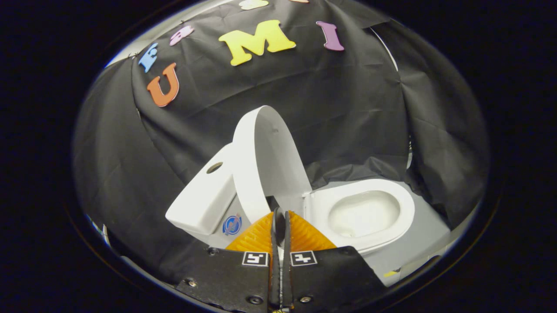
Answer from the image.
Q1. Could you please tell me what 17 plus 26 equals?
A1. 43

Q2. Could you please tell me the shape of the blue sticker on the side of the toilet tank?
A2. Round

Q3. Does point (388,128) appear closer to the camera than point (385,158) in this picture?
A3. yes

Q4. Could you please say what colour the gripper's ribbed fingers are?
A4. Orange-yellow

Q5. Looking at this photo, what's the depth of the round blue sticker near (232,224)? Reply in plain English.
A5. 8.0 inches from the camera.

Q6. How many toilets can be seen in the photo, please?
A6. One

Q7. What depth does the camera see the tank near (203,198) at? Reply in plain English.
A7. The depth is 7.6 inches.

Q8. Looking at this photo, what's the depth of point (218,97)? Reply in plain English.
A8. Roughly 28.8 inches from the viewpoint.

